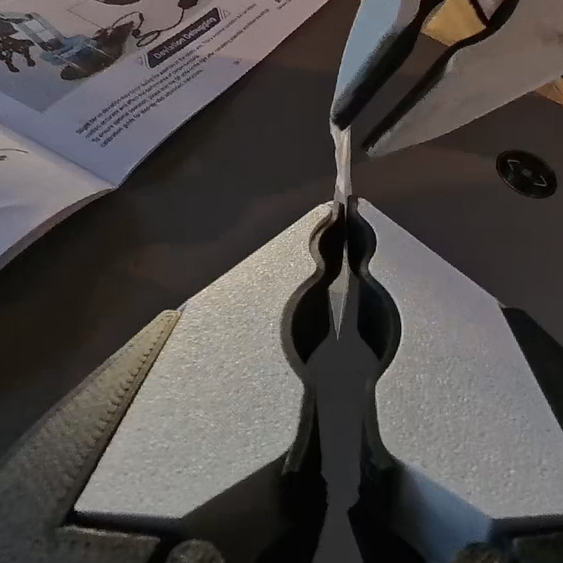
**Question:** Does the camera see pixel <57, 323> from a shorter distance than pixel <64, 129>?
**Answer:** yes

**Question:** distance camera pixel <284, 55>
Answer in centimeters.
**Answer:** 31.2

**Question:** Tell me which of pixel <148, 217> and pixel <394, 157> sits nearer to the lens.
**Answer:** pixel <148, 217>

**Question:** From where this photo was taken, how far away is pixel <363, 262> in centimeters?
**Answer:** 11.7

